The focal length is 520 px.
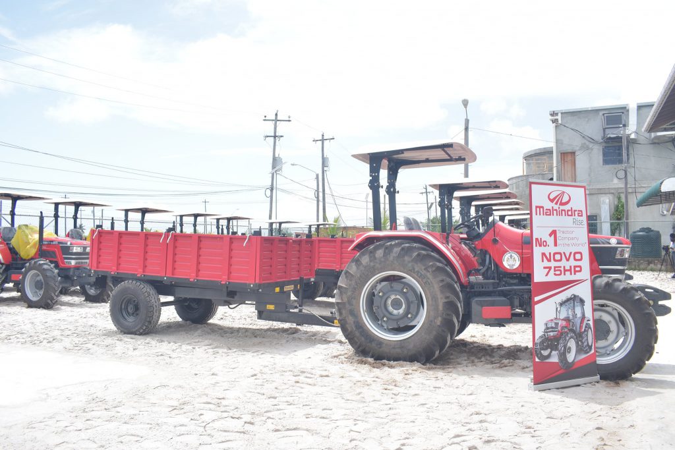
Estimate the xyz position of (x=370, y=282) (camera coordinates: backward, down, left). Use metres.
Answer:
(-6.01, 0.66, -0.38)

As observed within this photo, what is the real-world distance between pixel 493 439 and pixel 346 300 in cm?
276

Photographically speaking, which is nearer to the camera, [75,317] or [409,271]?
[409,271]

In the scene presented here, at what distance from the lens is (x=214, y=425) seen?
12.7 feet

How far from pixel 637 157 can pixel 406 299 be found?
79.9ft

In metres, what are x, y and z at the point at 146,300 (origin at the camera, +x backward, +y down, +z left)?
(-7.63, 1.11, 2.80)

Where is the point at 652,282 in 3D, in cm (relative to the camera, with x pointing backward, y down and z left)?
(-1530, 169, -929)

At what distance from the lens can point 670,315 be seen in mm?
9469

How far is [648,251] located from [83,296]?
67.7ft

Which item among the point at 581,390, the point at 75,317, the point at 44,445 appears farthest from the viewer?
the point at 75,317

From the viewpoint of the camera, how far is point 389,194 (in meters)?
6.63

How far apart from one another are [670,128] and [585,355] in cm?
810

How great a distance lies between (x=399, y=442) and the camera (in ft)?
11.6

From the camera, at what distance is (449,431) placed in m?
3.72

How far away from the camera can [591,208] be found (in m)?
25.7

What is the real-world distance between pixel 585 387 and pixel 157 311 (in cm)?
574

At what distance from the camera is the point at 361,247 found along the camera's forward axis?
6.52 m

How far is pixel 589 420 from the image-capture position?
3.95 metres

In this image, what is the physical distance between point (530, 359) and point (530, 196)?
88.5 inches

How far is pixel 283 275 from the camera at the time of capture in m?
7.86

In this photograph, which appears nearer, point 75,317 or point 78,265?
point 75,317

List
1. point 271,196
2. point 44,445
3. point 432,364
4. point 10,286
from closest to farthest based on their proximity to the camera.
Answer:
point 44,445 → point 432,364 → point 10,286 → point 271,196
